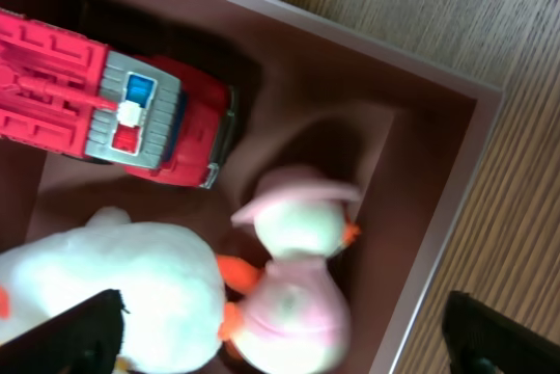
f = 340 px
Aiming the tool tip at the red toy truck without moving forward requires 2.7 inches to the left and 1.8 inches up.
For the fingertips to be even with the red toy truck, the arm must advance 2.1 inches.
